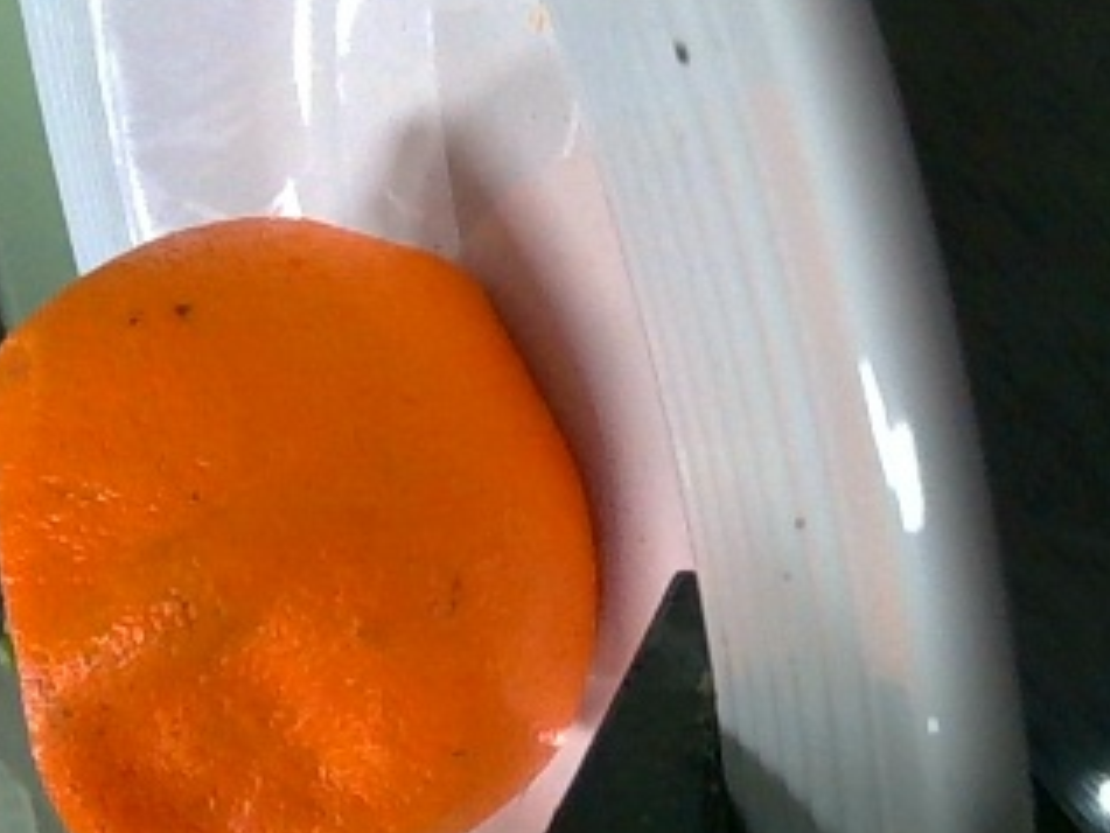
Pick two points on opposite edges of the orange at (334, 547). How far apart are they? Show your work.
True size ≈ 5.8 cm
Edge pixels: (9, 615), (582, 497)
Size in the image = √((582 − 9)² + (615 − 497)²) = 585 px
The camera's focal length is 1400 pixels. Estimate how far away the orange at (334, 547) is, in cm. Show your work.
Distance = focal length × true size / size in the image = 1400 × 5.8 / 585 = 13.9 cm
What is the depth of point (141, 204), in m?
0.221
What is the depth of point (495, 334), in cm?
15.9
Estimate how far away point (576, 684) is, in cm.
15.0
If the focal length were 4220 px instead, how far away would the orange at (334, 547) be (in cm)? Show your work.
Distance = focal length × true size / size in the image = 4220 × 5.8 / 585 = 41.8 cm
